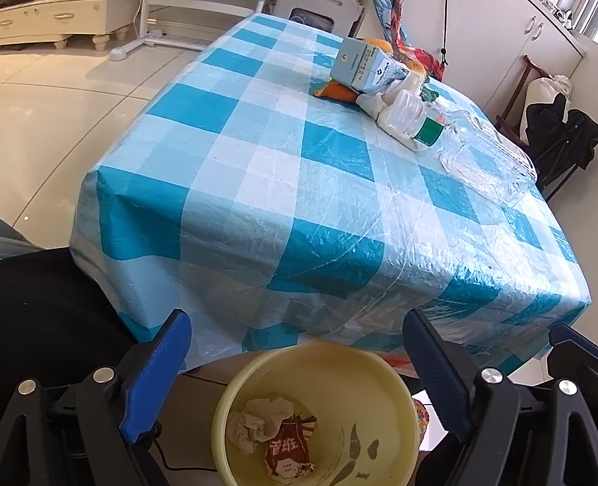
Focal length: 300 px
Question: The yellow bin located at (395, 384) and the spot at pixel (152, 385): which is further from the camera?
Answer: the yellow bin located at (395, 384)

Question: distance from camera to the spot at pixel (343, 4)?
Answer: roughly 0.978 metres

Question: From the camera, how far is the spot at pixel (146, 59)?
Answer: roughly 1.046 metres

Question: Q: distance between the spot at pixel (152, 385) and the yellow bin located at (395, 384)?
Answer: roughly 0.288 metres

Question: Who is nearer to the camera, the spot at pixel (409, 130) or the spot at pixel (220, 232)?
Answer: the spot at pixel (220, 232)

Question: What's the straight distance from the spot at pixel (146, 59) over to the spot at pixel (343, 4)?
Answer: roughly 0.904 metres

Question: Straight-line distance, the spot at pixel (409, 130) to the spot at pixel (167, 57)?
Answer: roughly 1.331 metres

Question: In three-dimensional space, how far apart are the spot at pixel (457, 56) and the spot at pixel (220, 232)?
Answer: roughly 1.490 metres

